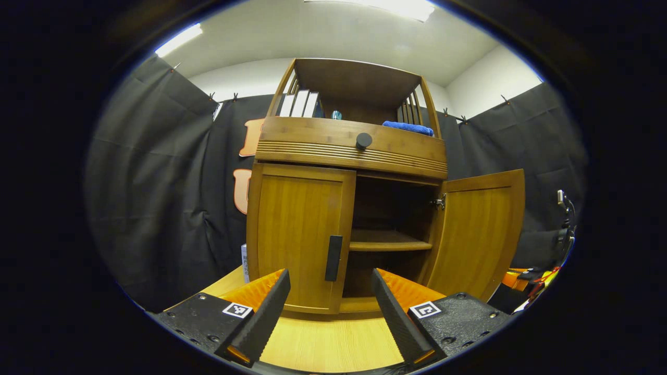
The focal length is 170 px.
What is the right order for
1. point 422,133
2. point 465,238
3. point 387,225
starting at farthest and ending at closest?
point 387,225, point 422,133, point 465,238

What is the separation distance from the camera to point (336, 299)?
0.402 metres

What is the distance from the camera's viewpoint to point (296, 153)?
16.32 inches

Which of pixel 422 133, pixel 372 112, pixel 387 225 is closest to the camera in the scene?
pixel 422 133

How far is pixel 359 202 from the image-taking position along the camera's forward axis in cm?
76.3

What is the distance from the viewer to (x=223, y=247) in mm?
964

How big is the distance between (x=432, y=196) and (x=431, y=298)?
0.471m

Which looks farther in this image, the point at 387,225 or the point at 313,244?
the point at 387,225

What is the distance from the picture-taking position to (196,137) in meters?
0.810

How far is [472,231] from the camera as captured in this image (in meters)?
0.279

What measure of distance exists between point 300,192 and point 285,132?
0.639ft

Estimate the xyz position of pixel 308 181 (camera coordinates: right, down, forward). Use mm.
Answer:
(-60, -25, 420)

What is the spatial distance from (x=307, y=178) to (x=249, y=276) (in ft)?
1.238

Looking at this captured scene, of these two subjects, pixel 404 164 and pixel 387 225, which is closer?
pixel 404 164

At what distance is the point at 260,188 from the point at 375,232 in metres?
0.474

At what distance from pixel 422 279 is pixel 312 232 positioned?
0.418 m

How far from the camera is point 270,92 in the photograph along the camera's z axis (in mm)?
1014

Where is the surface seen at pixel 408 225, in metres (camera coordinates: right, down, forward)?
(0.314, 0.167, 0.627)

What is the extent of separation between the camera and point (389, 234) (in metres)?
0.621

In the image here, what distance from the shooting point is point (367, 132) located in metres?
0.429

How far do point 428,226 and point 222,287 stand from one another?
0.887 metres

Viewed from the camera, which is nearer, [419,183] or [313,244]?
[313,244]

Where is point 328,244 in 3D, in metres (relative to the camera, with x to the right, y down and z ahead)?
(-0.011, 0.159, 0.411)
